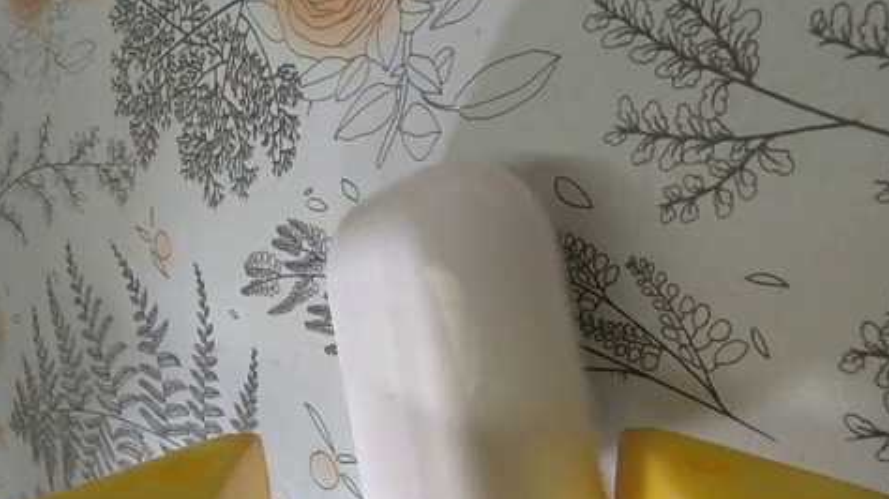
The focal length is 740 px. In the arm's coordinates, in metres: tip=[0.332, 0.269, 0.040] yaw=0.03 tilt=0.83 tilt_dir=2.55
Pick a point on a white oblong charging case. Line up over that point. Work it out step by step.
White oblong charging case: at (464, 370)
Spot straight below the gripper: (444, 469)
Error right in the picture ~ 0.004 m
Error up in the picture ~ 0.014 m
Picture right, in the arm's axes = (cos(yaw), sin(yaw)) = (cos(0.03), sin(0.03)) = (1.000, 0.030)
Picture up, in the arm's axes = (-sin(yaw), cos(yaw)) = (-0.030, 1.000)
Move = error right * picture right + error up * picture up = 0.004 * (1.000, 0.030) + 0.014 * (-0.030, 1.000) = (0.004, 0.014) m
New position = tip + move = (0.332, 0.269) + (0.004, 0.014) = (0.336, 0.283) m
Distance to move = sqrt(0.004**2 + 0.014**2) = 0.015 m
Lined up to begin with (within 0.02 m)? 0.015 < 0.02, so yes
